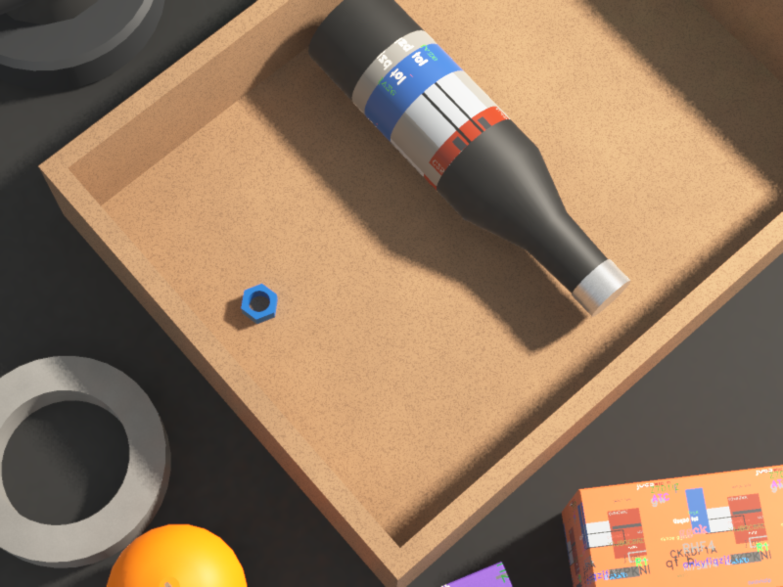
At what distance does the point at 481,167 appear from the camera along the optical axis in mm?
856

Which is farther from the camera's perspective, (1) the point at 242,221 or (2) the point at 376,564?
(1) the point at 242,221

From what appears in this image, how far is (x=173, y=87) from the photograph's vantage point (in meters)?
0.851

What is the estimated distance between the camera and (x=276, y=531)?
851mm

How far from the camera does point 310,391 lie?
0.873 m

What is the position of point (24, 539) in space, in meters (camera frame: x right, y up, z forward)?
(-0.199, -0.134, 0.823)

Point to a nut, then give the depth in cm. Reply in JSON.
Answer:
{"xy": [252, 294], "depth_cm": 88.2}

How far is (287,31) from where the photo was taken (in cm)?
90.1

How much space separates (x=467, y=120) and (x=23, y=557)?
1.129 ft

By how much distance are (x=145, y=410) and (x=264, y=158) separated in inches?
6.85

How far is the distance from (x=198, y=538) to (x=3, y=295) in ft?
0.669

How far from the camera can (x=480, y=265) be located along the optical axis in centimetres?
89.9

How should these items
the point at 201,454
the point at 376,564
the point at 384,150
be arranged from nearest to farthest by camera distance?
the point at 376,564 → the point at 201,454 → the point at 384,150

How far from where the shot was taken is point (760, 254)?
828mm

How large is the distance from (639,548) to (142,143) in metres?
0.363

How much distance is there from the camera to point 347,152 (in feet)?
3.016

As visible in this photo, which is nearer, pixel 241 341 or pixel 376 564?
pixel 376 564

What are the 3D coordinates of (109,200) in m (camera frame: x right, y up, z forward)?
(-0.169, 0.056, 0.906)
